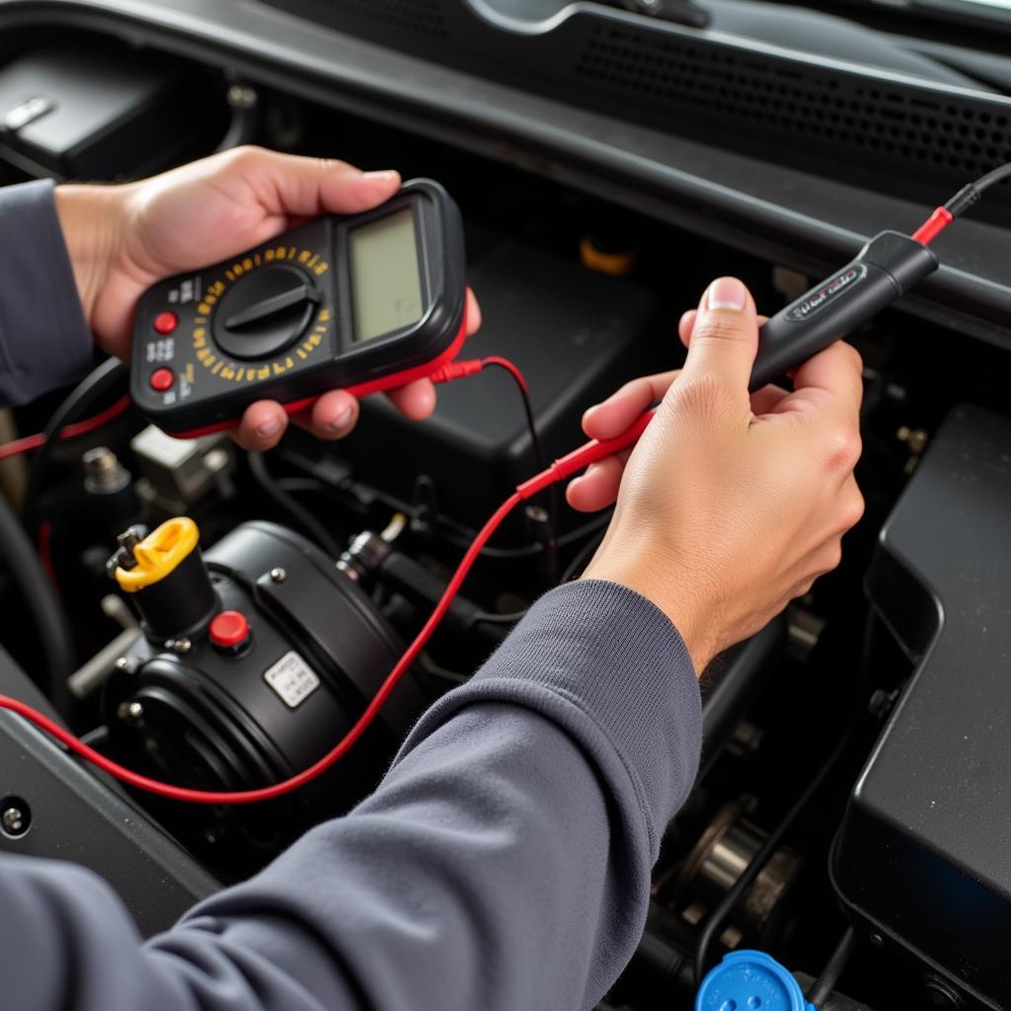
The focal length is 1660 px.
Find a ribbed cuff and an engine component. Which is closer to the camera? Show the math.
Ribbed cuff: pixel (601, 689), depth ~ 64.4 cm
Engine component: pixel (251, 680), depth ~ 79.9 cm
Depths: 64.4 < 79.9
Answer: ribbed cuff
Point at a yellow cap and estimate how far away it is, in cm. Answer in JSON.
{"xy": [159, 554], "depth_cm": 79.0}
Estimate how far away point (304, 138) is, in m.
1.18
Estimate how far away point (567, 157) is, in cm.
92.5
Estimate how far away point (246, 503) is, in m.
1.08
